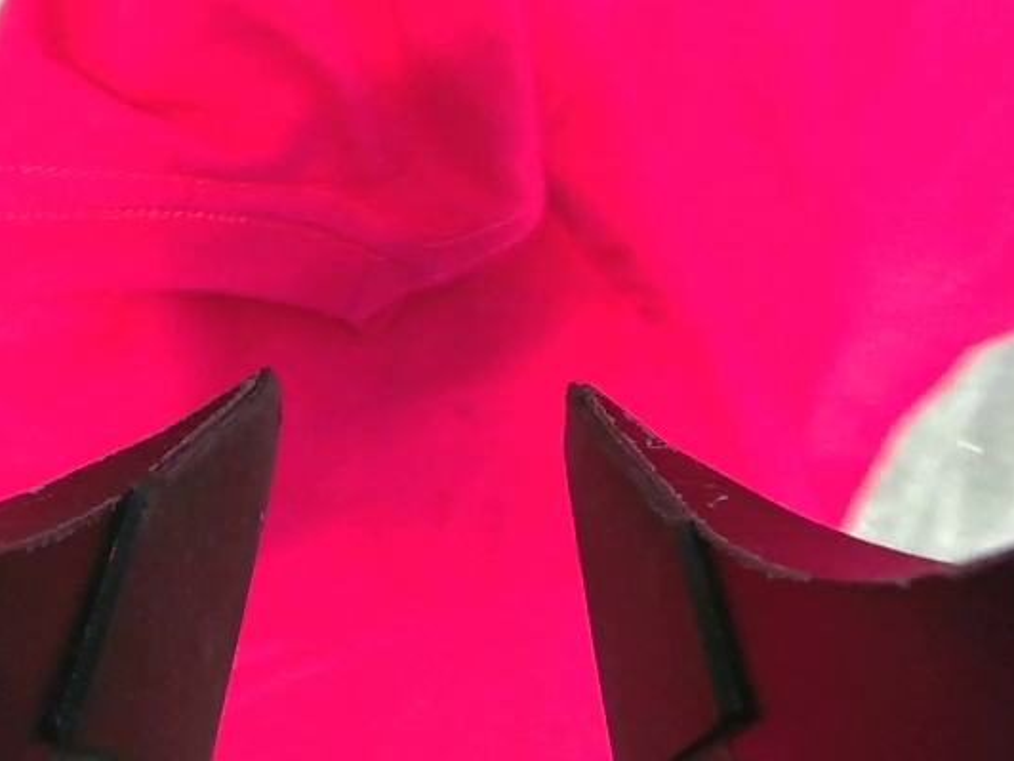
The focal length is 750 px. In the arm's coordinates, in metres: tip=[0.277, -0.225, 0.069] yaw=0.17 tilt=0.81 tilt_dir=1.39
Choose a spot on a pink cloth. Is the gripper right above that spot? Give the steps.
Pink cloth: pixel (439, 132)
Where the gripper would land: (363, 349)
Error right in the image ~ 0.011 m
Error up in the image ~ 0.054 m
Image right, in the arm's axes = (cos(yaw), sin(yaw)) = (cos(0.17), sin(0.17)) = (0.986, 0.169)
Image up, in the arm's axes = (-sin(yaw), cos(yaw)) = (-0.169, 0.986)
Move = error right * image right + error up * image up = 0.011 * (0.986, 0.169) + 0.054 * (-0.169, 0.986) = (0.002, 0.055) m
Goal = tip + move = (0.277, -0.225) + (0.002, 0.055) = (0.279, -0.170) m
Length of the move = sqrt(0.002**2 + 0.055**2) = 0.055 m
Lined up (within 0.02 m)? 0.055 >= 0.02, so no
